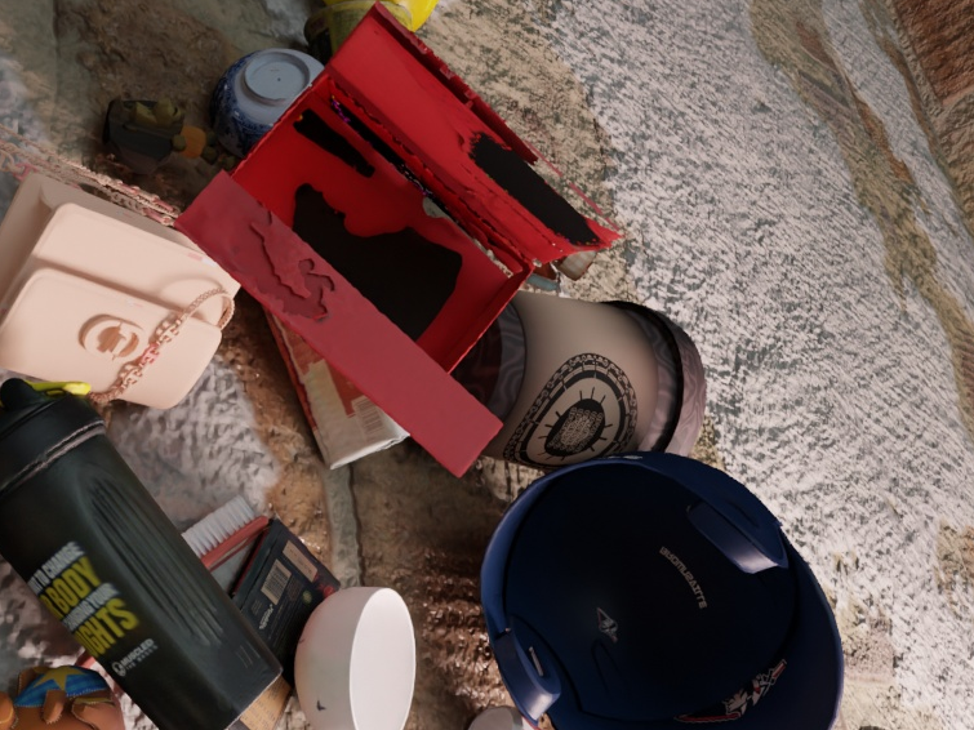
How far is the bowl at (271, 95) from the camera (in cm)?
94.2
